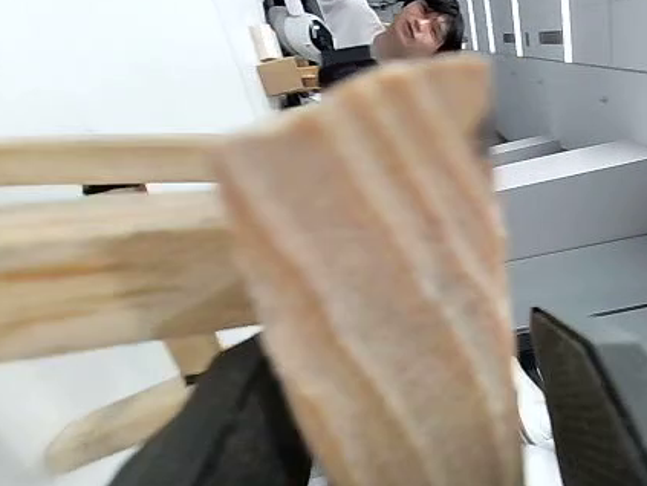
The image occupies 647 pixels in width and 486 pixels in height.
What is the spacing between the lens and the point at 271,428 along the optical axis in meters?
0.069

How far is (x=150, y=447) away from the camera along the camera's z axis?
6.2 centimetres

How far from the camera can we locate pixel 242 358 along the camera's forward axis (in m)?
0.072

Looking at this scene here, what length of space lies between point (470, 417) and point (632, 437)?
0.024m

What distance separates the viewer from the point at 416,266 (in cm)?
6.7

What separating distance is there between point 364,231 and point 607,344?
0.133 ft

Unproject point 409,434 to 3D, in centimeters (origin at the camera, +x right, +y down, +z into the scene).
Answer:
(1.3, 3.0, 6.9)

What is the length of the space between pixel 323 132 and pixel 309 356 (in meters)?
0.031

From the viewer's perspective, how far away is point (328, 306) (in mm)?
66

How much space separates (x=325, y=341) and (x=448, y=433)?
0.084 feet

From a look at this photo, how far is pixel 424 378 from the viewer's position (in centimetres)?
7.0

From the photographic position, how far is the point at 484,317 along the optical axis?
0.223 feet

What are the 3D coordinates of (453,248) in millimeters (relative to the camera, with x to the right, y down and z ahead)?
(19, 1, 67)

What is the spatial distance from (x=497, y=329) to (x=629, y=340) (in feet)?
0.067

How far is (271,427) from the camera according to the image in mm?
69

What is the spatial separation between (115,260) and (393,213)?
5.3 centimetres

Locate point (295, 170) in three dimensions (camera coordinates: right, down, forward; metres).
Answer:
(-0.003, -0.010, 0.066)

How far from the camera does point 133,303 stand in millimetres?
91
